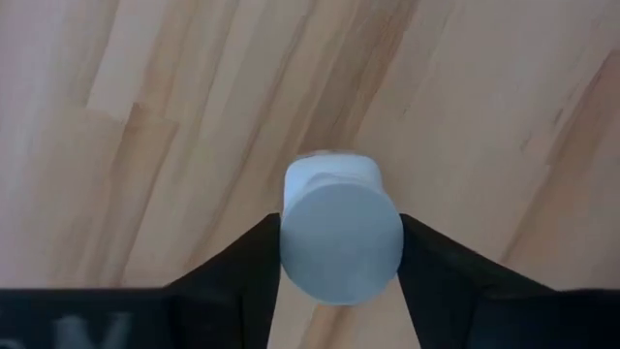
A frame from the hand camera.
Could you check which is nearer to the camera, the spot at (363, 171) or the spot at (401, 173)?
the spot at (363, 171)

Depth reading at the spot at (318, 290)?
99 millimetres

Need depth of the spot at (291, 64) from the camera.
170 millimetres

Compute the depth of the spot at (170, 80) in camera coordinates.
169 millimetres

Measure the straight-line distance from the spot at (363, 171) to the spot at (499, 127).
118 millimetres

